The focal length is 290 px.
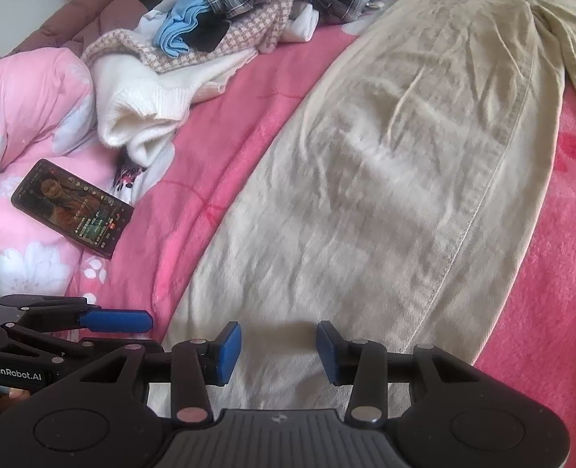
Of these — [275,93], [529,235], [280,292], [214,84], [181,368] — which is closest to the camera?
[181,368]

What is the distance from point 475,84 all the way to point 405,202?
0.155 meters

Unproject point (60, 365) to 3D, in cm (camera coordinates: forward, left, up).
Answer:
(10.1, 10.9, -6.0)

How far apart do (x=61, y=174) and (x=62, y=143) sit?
0.054m

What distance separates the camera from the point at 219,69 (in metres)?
0.362

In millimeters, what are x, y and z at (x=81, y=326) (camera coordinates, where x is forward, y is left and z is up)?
(190, 167, -71)

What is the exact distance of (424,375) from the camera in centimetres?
6.9

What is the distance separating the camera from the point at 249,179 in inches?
9.47

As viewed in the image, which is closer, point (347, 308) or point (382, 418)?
point (382, 418)

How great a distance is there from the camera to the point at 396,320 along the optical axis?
0.469ft

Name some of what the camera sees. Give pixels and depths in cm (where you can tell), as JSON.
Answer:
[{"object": "pink floral quilt", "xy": [23, 104]}, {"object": "white knit", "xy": [151, 100], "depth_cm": 29.2}, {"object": "phone", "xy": [73, 208], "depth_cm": 28.5}]

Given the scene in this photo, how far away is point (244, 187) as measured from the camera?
23.9 centimetres

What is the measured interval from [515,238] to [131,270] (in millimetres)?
305

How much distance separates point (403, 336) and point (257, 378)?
0.090 metres

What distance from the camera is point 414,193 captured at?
172mm

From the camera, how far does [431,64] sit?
0.239 m

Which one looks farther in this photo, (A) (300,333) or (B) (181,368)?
(A) (300,333)

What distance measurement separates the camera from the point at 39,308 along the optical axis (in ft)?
0.527
